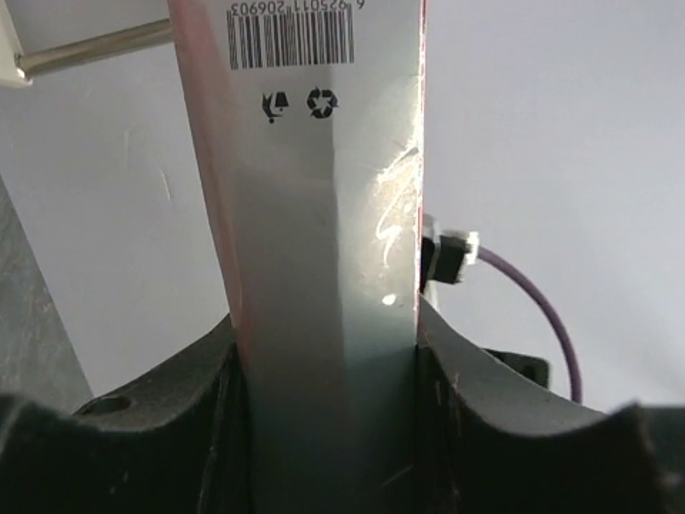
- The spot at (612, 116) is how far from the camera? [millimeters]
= 762
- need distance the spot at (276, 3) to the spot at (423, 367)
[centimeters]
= 6
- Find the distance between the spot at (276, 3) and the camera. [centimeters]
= 8
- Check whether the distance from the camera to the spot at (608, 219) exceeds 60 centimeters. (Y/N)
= Y.
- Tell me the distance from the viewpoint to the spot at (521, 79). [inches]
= 29
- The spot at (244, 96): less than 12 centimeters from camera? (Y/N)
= Y.
